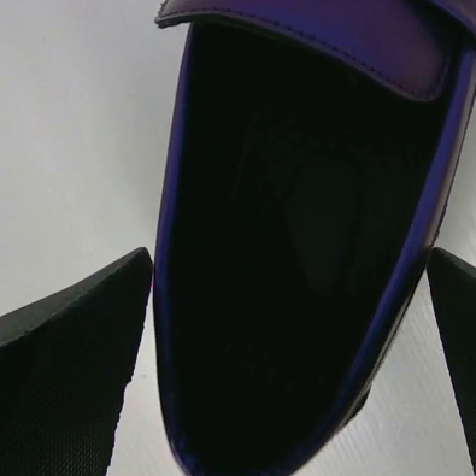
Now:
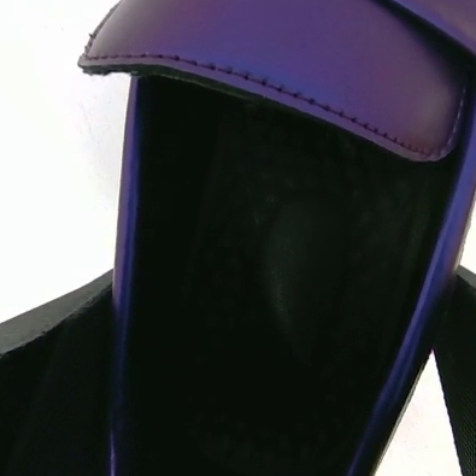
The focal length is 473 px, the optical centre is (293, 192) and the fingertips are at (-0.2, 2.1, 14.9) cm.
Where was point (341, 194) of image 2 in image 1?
[355, 150]
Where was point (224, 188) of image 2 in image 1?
[259, 145]
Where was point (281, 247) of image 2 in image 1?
[305, 196]
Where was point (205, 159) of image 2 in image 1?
[244, 120]
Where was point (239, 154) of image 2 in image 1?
[272, 118]
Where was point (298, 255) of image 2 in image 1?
[319, 202]
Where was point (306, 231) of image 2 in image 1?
[326, 182]
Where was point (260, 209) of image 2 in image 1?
[288, 163]
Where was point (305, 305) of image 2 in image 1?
[324, 244]
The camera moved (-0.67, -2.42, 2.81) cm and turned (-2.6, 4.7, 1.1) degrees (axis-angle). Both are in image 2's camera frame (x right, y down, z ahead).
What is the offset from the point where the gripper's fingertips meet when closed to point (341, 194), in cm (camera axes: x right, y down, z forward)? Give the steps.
Same point in image 1: (355, 150)
Lens distortion: small
With the camera's turn undone = (355, 150) rotated by (2.6, -4.7, -1.1) degrees = (315, 128)
Parallax in y = 128 - 194 = -66 px
Pixels from centre = 128 - 192 = -64 px
Depth = (focal length * move down - pixels from centre * move ahead) / parallax = (473 * (-2.42) - (-64) * 2.81) / (-66) = (-1144.66 - (-179.84)) / (-66) = -964.82 / (-66) = 14.6 cm
Right of the camera = (x - centre x) * depth / focal length = (341 - 293) * 14.6 / 473 = 1.5 cm
Down from the camera = (y - centre y) * depth / focal length = (194 - 192) * 14.6 / 473 = 0.1 cm
From the fingertips = (right, down, depth) - fingertips = (1.5, 0.1, 14.6) - (-0.2, 2.1, 14.9) = (1.7, -2.0, -0.3) cm
Between the fingers? maybe
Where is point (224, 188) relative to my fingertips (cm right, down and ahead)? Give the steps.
Same point in image 1: (259, 145)
Lens distortion: small
With the camera's turn undone = (259, 145) rotated by (2.6, -4.7, -1.1) degrees = (218, 124)
Parallax in y = 124 - 188 = -64 px
Pixels from centre = 124 - 192 = -68 px
Depth = (focal length * move down - pixels from centre * move ahead) / parallax = (473 * (-2.42) - (-68) * 2.81) / (-64) = (-1144.66 - (-191.08)) / (-64) = -953.58 / (-64) = 14.9 cm
Right of the camera = (x - centre x) * depth / focal length = (224 - 293) * 14.9 / 473 = -2.2 cm
Down from the camera = (y - centre y) * depth / focal length = (188 - 192) * 14.9 / 473 = -0.1 cm
From the fingertips = (right, down, depth) - fingertips = (-2.2, -0.1, 14.9) - (-0.2, 2.1, 14.9) = (-2.0, -2.2, 0.0) cm
Between the fingers? no
